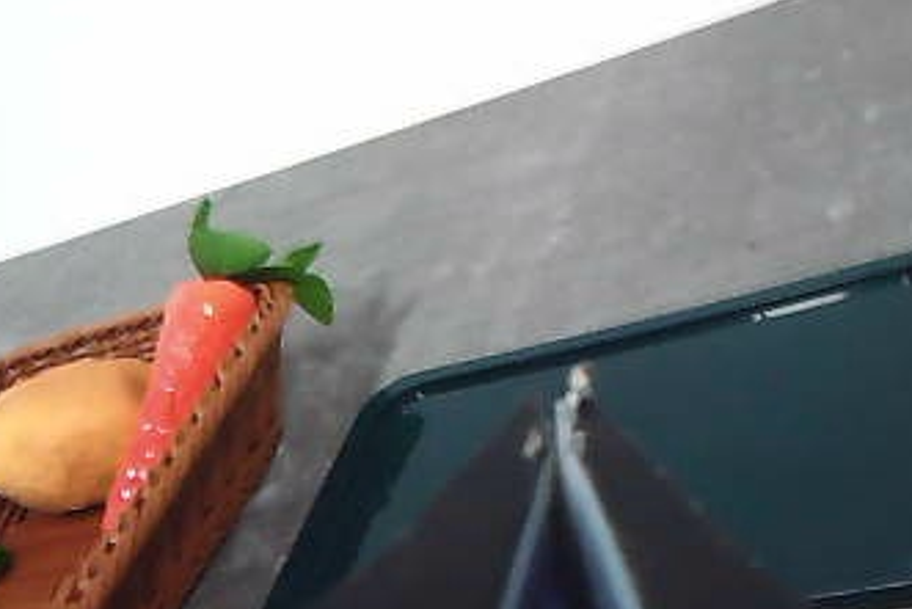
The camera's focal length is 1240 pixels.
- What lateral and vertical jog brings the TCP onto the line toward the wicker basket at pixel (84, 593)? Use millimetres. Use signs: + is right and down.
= (-156, +200)
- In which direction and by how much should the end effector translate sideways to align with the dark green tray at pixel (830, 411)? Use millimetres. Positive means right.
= +92
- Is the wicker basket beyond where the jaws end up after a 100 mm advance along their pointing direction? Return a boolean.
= true
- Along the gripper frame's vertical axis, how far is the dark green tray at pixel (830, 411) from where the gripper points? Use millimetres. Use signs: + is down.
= +150
